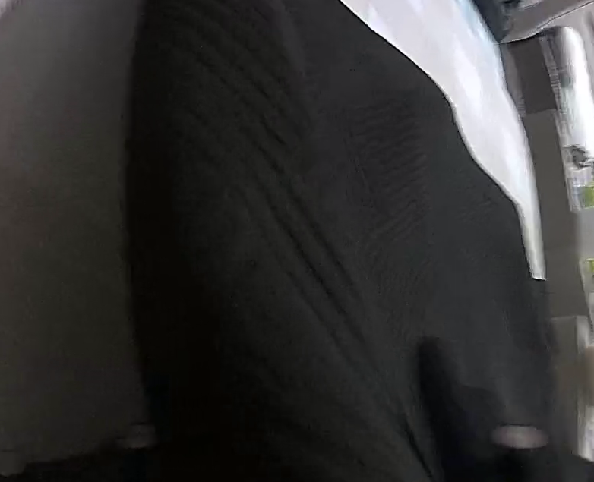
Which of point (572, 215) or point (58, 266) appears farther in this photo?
point (572, 215)

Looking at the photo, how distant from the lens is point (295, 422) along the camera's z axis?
73 millimetres

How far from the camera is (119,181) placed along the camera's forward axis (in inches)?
5.04

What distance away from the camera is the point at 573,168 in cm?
90.5

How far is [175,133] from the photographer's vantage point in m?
0.10

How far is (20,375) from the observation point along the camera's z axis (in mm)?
96

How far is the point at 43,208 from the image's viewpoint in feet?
0.35

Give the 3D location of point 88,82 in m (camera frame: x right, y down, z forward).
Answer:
(-0.062, -0.046, 0.124)

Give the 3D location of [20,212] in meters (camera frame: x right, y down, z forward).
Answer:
(-0.069, -0.007, 0.103)

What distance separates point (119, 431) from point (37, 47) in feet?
0.36

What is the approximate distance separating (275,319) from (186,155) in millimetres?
40

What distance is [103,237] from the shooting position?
122 mm

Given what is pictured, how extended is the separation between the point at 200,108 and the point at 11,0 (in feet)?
0.24

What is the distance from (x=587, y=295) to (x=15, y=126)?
0.91 m

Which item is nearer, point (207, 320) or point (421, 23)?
point (207, 320)

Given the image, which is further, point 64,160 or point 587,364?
point 587,364

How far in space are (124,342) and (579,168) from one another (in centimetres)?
111.4

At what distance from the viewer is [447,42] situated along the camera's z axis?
462mm

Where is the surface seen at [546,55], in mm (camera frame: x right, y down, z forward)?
(1377, -1041, 2221)

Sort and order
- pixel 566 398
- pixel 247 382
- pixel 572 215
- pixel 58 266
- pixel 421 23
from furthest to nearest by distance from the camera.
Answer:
1. pixel 572 215
2. pixel 566 398
3. pixel 421 23
4. pixel 58 266
5. pixel 247 382

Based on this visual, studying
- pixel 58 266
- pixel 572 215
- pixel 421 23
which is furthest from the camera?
pixel 572 215

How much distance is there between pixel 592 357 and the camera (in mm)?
607
